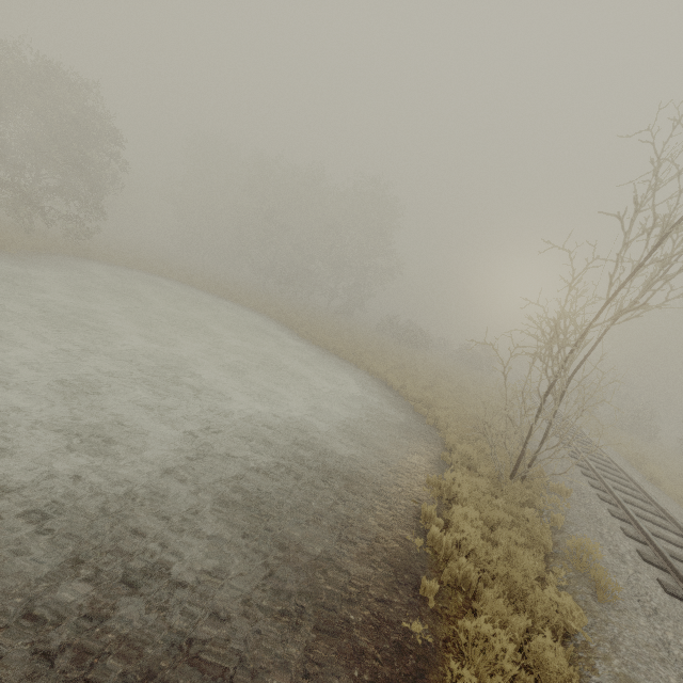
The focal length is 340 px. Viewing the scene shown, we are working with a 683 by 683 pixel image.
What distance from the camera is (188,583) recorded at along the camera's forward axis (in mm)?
4270

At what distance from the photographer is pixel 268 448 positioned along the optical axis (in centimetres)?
802

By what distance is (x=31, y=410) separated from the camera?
21.5ft

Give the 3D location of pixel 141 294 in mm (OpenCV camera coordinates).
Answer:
(-11719, -2781, 20000)

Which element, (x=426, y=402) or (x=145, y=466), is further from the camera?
(x=426, y=402)

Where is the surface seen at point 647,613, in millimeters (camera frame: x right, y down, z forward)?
(5138, 4564, 5738)

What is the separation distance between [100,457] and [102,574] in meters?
2.45

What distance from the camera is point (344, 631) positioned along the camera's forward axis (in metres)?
4.31

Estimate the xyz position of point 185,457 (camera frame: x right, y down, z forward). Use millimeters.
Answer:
(-3063, 2269, 6691)

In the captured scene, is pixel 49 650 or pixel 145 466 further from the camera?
pixel 145 466

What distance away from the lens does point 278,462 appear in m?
7.57

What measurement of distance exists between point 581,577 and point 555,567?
0.40m

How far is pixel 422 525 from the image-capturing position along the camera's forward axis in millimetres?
7012

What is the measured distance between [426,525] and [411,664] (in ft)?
9.56

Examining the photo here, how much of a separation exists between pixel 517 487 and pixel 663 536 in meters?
3.83

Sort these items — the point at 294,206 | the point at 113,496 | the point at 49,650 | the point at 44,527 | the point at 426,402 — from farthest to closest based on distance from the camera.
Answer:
the point at 294,206 → the point at 426,402 → the point at 113,496 → the point at 44,527 → the point at 49,650

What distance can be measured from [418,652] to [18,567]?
4.84 metres

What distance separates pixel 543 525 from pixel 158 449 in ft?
26.4

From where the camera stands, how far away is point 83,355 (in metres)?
9.57

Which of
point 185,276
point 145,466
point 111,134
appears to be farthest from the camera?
point 185,276

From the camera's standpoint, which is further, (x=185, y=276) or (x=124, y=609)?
(x=185, y=276)

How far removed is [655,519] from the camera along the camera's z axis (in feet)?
32.6
